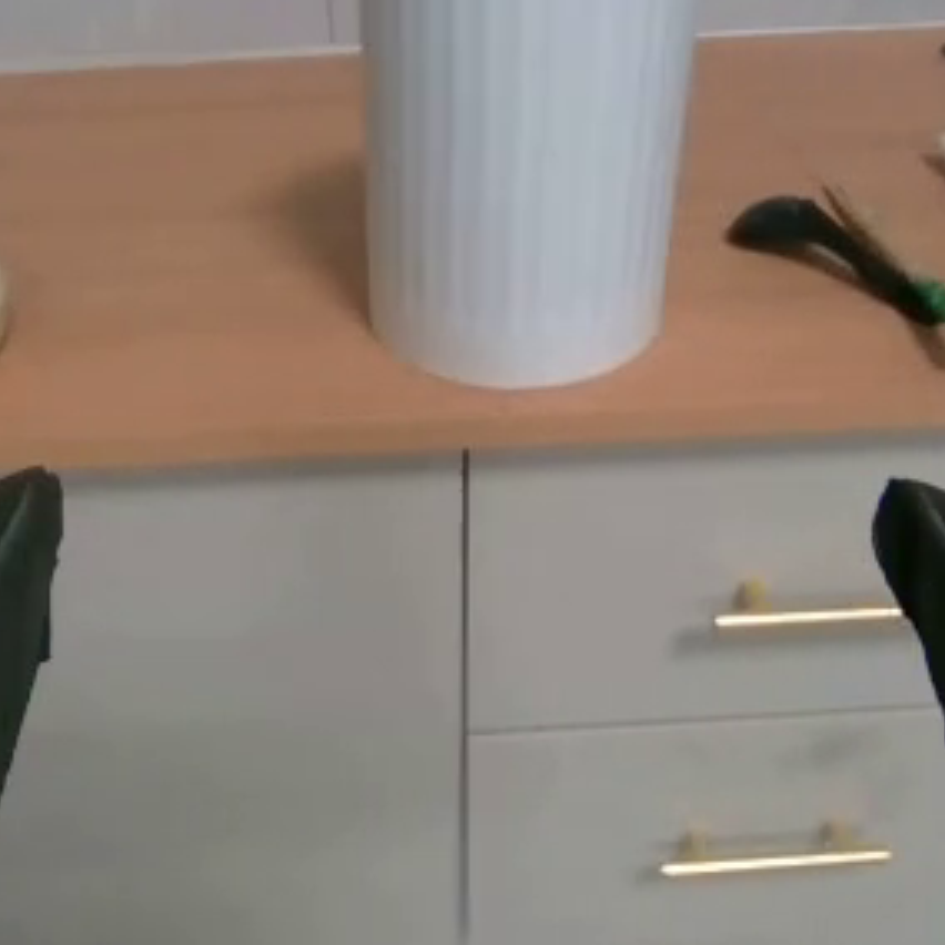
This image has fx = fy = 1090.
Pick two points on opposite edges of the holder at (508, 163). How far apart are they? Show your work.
Physical size ≈ 12.6 cm
Opposite edges: (367, 163), (680, 163)
Size in the image = 680 − 367 = 313 px
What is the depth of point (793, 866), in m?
0.68
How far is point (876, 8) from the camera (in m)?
0.86
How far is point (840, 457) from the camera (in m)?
0.49
